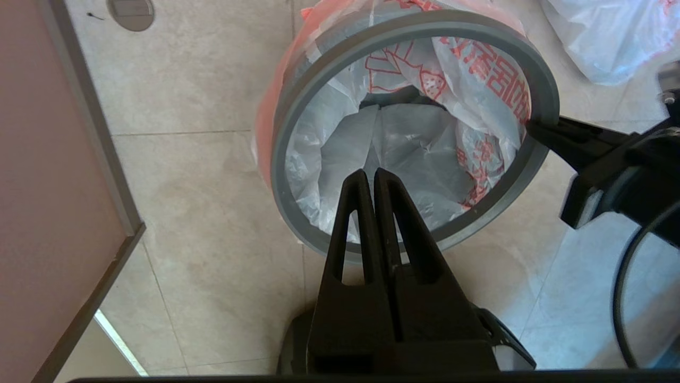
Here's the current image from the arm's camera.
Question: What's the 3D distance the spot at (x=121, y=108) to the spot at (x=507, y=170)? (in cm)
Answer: Around 56.1 centimetres.

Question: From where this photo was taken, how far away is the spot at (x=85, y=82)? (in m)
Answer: Around 0.502 metres.

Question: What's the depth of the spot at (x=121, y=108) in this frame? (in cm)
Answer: Around 54.2 centimetres.

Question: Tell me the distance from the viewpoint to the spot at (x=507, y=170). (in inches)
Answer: Around 13.2 inches.

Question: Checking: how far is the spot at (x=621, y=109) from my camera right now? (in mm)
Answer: Around 680 millimetres.

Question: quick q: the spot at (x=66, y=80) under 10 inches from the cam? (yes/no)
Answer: No.

